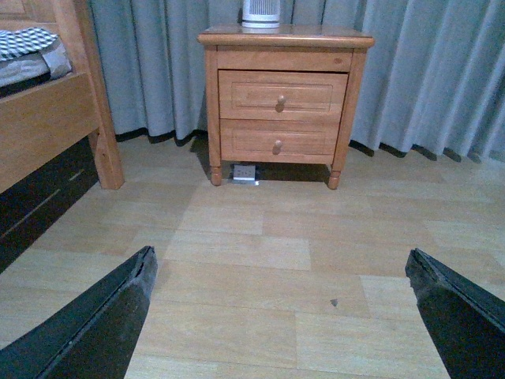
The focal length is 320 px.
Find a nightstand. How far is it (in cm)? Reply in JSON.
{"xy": [282, 84], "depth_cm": 91.6}
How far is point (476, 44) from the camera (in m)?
1.08
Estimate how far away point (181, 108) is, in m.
1.27
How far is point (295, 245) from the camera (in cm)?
87.4
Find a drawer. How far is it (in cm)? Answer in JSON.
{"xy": [251, 95], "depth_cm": 93.2}
